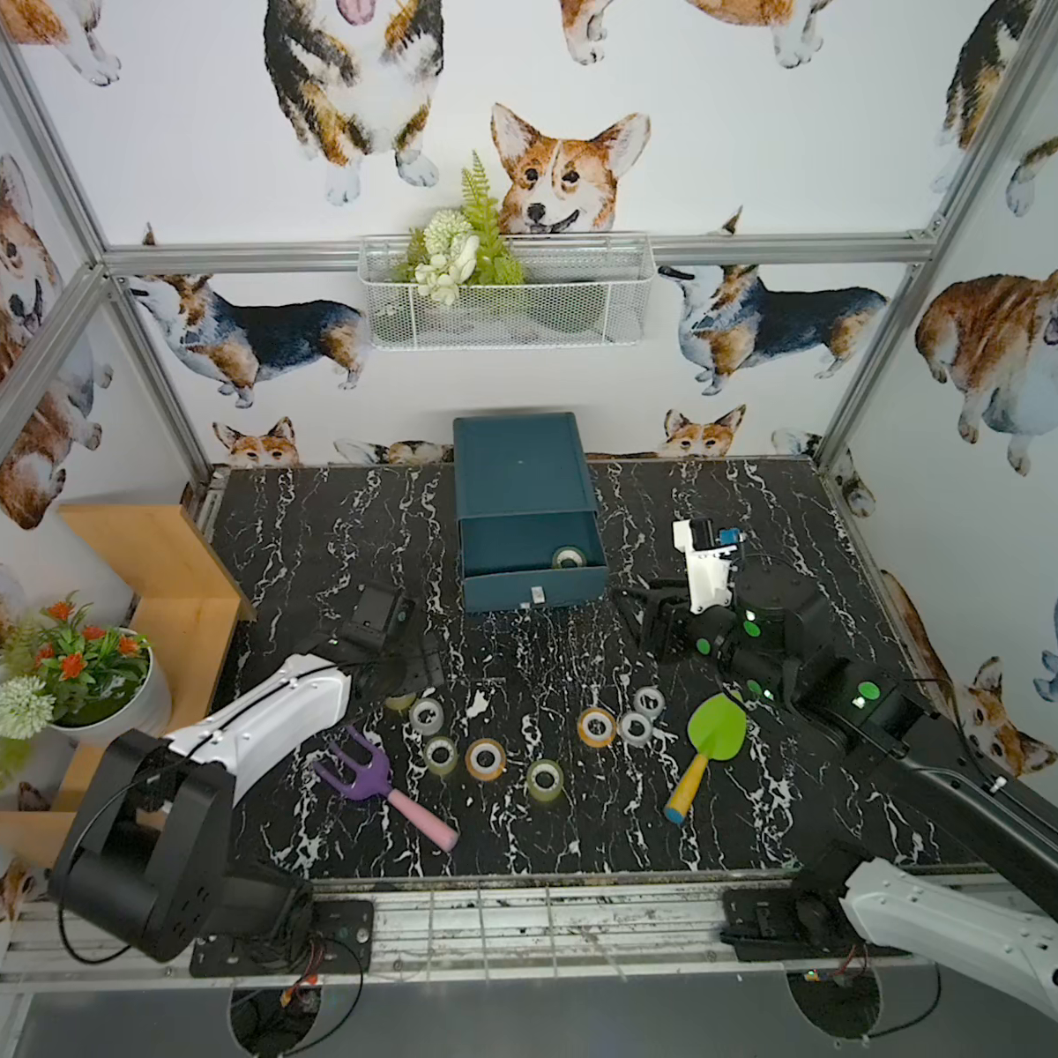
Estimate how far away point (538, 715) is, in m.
0.928
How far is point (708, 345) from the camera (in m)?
1.097
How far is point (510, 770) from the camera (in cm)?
87.6
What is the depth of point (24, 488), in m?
0.783
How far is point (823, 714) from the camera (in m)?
0.521
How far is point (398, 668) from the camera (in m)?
0.782
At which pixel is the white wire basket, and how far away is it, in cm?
(577, 291), 86.3 cm
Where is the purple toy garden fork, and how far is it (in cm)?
(372, 774), 87.4 cm
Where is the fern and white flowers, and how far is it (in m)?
(466, 247), 0.791 m
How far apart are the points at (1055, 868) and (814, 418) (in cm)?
91.1
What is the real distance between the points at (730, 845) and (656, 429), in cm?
70.0
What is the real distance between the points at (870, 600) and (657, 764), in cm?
46.6
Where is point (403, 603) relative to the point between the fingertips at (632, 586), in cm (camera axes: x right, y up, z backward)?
-25.5, -1.9, -0.1
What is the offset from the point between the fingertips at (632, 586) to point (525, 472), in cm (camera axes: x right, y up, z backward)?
-11.0, 14.2, -19.1
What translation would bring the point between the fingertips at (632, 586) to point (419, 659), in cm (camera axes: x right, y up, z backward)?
-24.7, -9.8, -8.4
